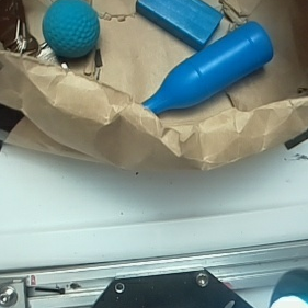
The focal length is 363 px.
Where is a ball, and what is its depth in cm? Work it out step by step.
Pixel: (70, 27)
Opposite edges: (41, 29), (99, 29)
Apparent size = 99 - 41 = 58 px
Physical size ≈ 4.1 cm
Depth = focal length · physical size / apparent size = 363 · 4.1 / 58 = 25.7 cm
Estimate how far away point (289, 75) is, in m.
0.271
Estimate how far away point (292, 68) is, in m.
0.271
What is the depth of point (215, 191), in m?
0.283
